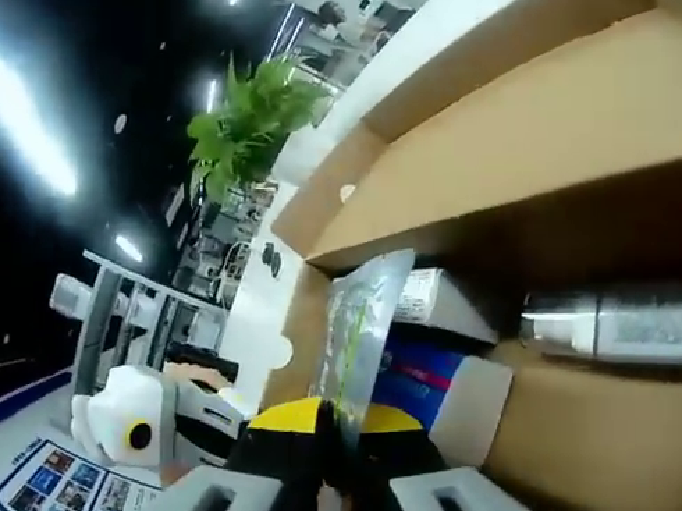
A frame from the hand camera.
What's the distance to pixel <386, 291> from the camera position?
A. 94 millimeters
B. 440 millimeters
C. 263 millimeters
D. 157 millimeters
A.
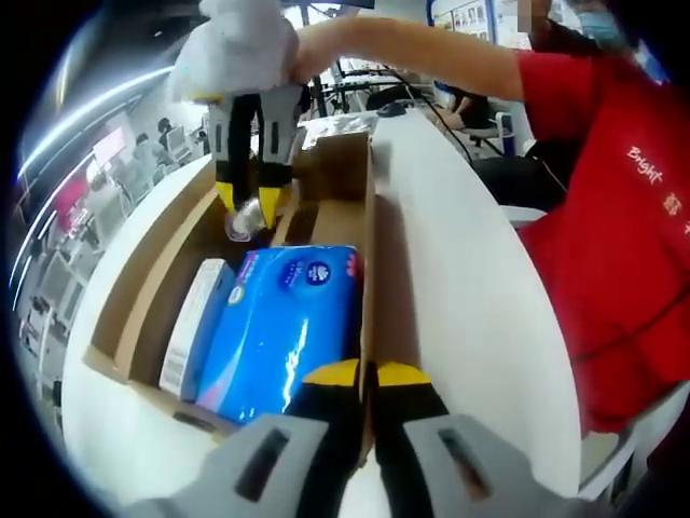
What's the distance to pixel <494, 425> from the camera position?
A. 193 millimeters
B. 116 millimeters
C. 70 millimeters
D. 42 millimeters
B.
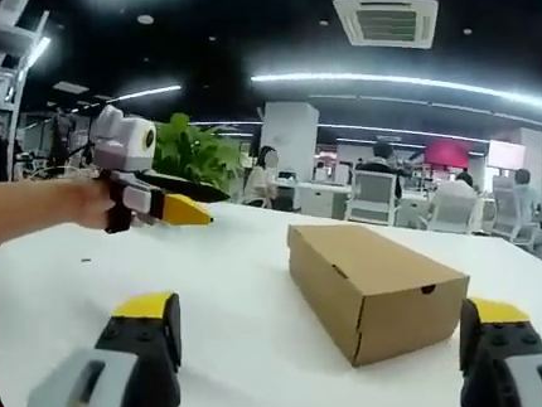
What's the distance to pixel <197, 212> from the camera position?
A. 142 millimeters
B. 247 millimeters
B.
